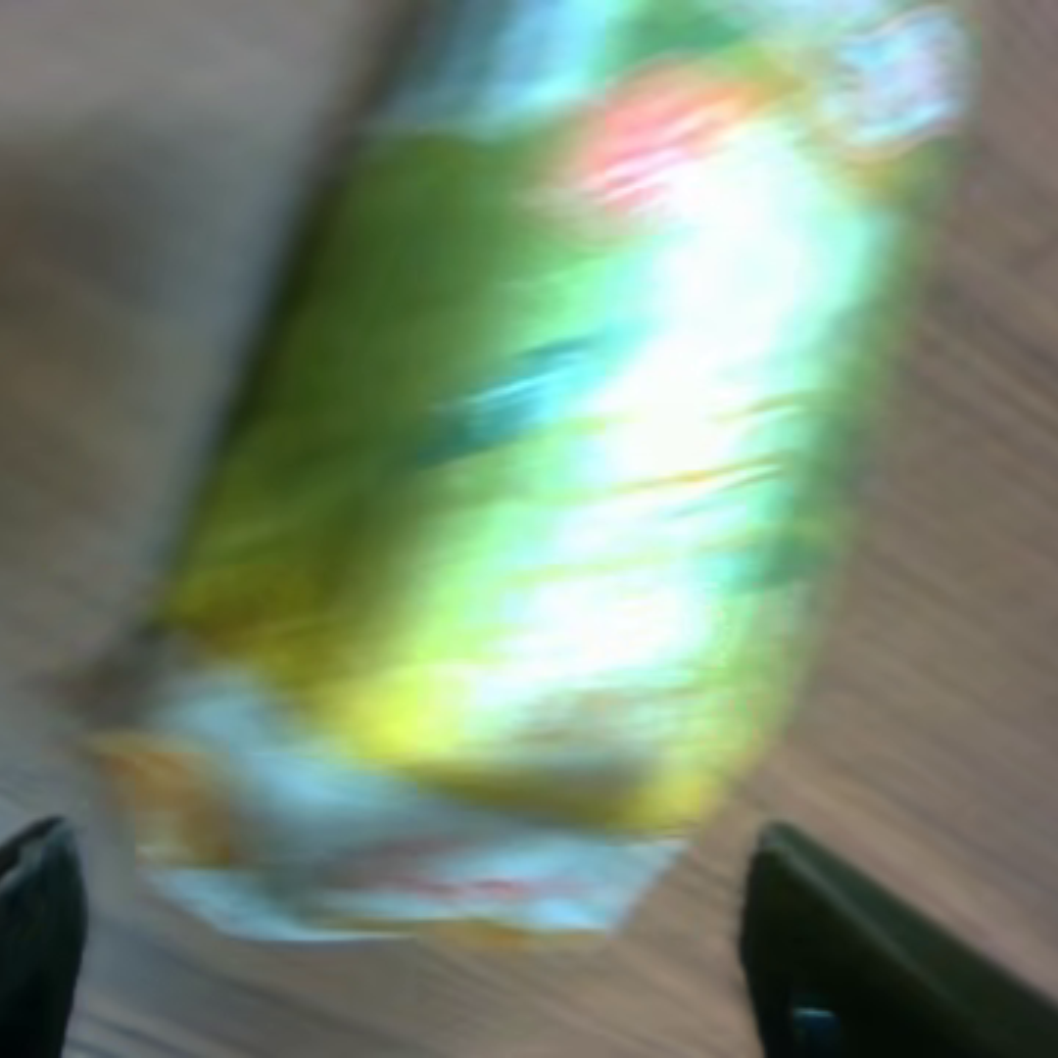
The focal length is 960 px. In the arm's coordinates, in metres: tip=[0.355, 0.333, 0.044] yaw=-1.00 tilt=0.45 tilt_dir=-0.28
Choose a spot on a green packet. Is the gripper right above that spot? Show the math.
Green packet: at (362, 803)
Where the gripper would land: (352, 798)
Offset right in the image ≈ 0.001 m
Offset up in the image ≈ -0.001 m
Image right, in the arm's axes = (cos(yaw), sin(yaw)) = (cos(-1.00), sin(-1.00)) = (0.540, -0.841)
Image up, in the arm's axes = (-sin(yaw), cos(yaw)) = (0.841, 0.540)
Move = offset right × image right + offset up × image up = 0.001 × (0.540, -0.841) + (-0.001) × (0.841, 0.540) = (0.000, -0.001) m
New position = tip + move = (0.355, 0.333) + (0.000, -0.001) = (0.355, 0.332) m
Length of the move = √(0.000² + (-0.001)²) = 0.001 m
Lined up (within 0.02 m)? 0.001 < 0.02, so yes
